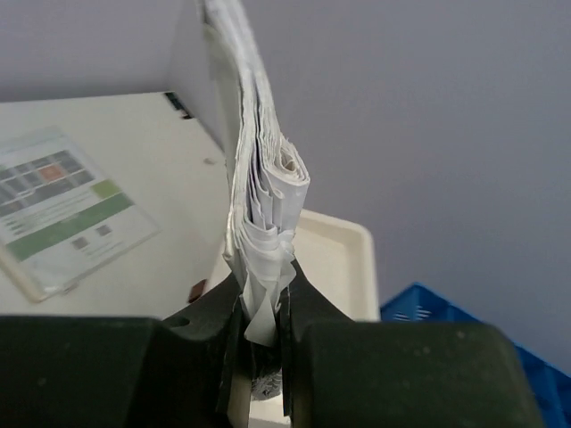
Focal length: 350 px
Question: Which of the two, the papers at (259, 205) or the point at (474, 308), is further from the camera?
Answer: point at (474, 308)

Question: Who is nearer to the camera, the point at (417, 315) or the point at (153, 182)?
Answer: point at (417, 315)

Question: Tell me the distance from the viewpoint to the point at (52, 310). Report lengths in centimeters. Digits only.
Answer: 51.9

